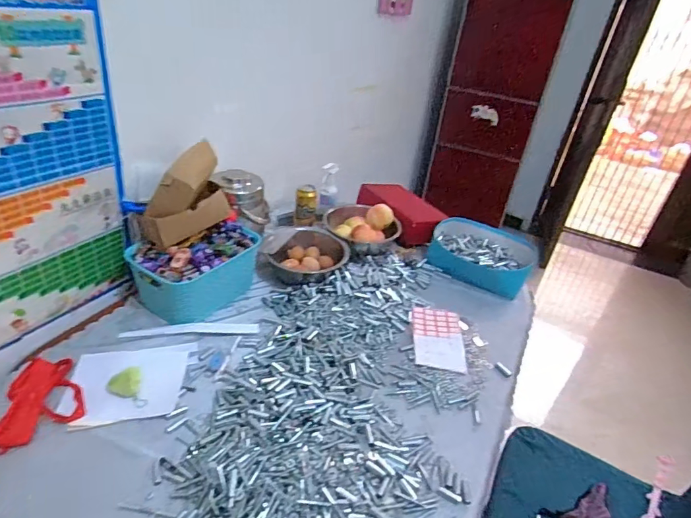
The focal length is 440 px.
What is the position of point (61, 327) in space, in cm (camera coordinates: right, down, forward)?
(-61.5, 14.9, 95.0)

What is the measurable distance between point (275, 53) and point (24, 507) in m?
1.733

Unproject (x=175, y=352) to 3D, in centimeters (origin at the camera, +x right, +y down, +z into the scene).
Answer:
(-36.1, 19.7, 93.0)

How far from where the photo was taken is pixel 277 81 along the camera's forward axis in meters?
1.910

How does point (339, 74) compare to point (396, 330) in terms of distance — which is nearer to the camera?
point (396, 330)

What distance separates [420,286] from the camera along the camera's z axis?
127.8 cm

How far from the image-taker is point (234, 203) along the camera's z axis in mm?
1176

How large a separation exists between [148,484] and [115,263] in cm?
52.7

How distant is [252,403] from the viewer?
83.2 centimetres

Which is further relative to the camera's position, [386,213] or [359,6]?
[359,6]

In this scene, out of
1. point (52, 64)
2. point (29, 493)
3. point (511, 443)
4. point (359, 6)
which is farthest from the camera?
point (359, 6)

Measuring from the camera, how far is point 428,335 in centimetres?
108.3

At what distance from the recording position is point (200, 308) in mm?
1038

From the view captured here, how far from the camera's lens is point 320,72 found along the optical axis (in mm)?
1966

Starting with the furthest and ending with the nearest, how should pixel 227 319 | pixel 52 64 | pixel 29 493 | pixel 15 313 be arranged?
pixel 227 319 > pixel 15 313 > pixel 52 64 > pixel 29 493

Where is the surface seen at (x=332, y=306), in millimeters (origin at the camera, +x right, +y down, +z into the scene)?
(-32, 117, 1086)

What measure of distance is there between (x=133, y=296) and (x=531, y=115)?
224.8 cm

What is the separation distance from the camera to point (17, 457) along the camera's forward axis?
0.716 metres

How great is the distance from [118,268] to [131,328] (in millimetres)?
166

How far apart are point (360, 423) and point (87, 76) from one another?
828mm

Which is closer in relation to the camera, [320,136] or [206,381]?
[206,381]

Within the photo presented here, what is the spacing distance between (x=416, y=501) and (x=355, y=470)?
0.364 ft

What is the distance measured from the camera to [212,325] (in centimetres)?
102.2
